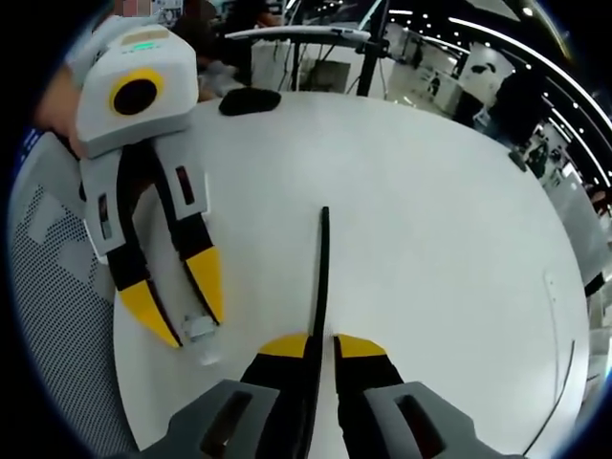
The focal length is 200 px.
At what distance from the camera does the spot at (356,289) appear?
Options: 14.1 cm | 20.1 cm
14.1 cm
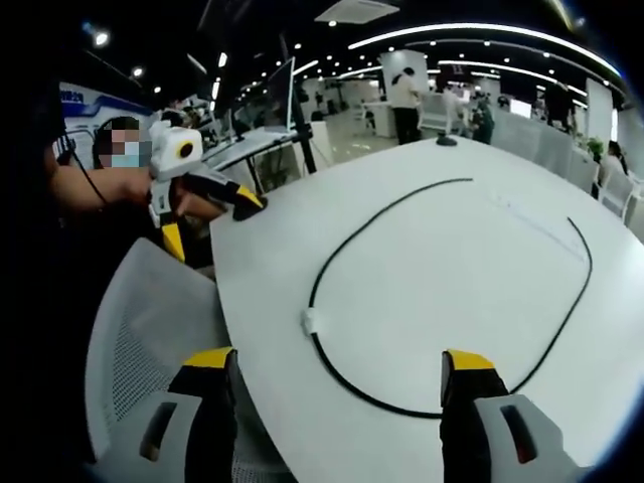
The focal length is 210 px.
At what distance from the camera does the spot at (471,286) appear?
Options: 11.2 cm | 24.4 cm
24.4 cm
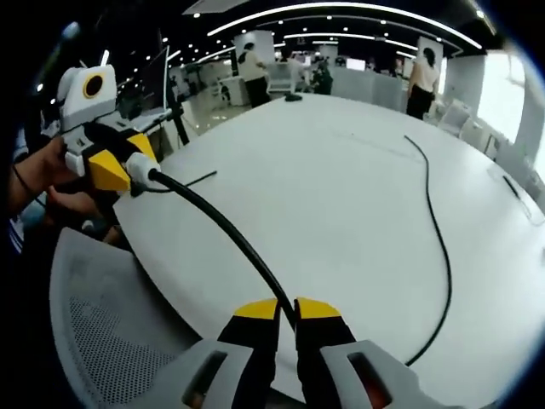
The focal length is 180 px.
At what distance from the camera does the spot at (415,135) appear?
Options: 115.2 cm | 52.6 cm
52.6 cm
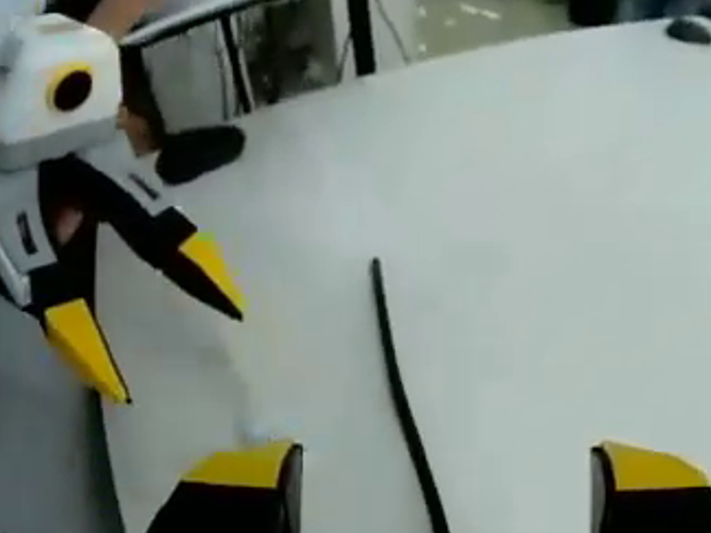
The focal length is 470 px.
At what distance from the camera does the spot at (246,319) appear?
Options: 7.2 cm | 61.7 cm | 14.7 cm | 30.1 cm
30.1 cm
